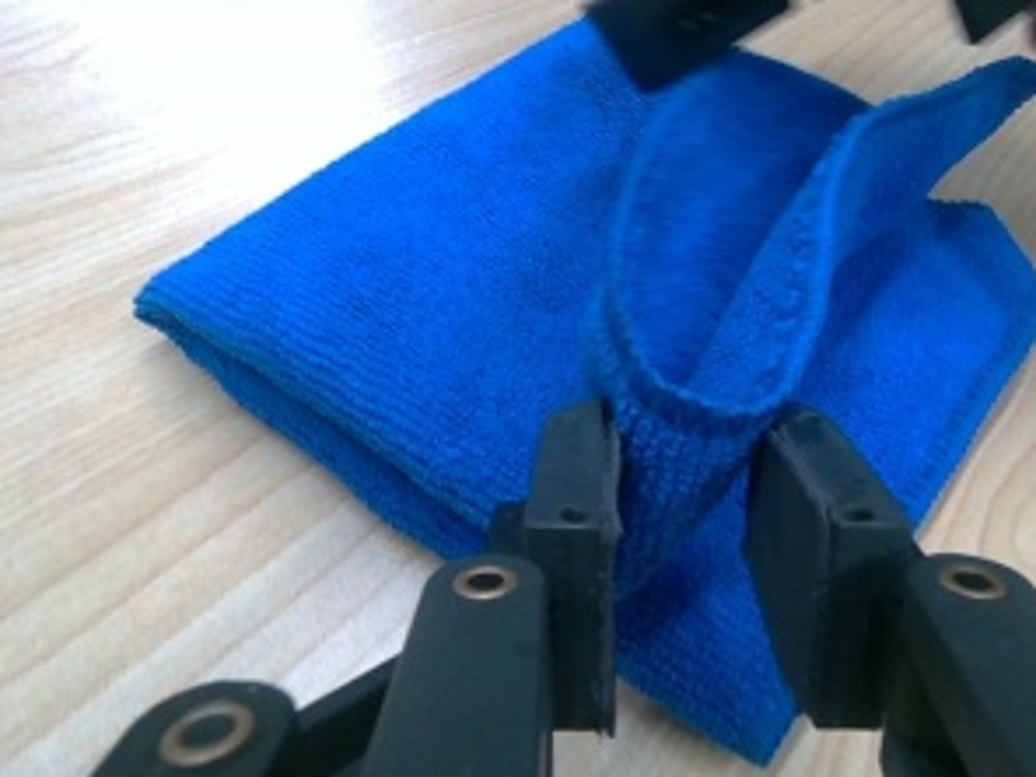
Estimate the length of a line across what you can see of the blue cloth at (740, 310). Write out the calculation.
Real size ≈ 14.4 cm
Endpoints: (437, 106), (956, 456)
Size in the image = √((956 − 437)² + (456 − 106)²) = 626 px
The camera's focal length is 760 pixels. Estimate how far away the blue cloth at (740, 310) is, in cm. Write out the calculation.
Depth = focal length × real size ÷ size in the image = 760 × 14.4 ÷ 626 = 17.5 cm
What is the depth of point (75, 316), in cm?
15.7
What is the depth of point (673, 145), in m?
0.188
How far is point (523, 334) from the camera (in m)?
0.152
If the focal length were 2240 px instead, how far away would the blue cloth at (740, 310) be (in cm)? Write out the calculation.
Depth = focal length × real size ÷ size in the image = 2240 × 14.4 ÷ 626 = 51.5 cm
